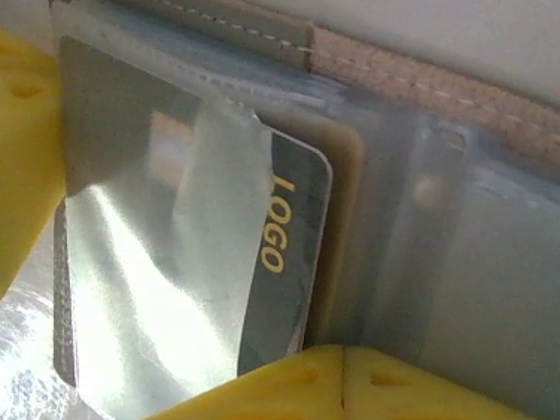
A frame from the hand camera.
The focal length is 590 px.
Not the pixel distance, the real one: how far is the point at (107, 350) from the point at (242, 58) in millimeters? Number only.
74
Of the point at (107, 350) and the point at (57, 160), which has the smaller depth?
point at (57, 160)
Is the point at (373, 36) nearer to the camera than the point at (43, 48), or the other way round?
point at (373, 36)
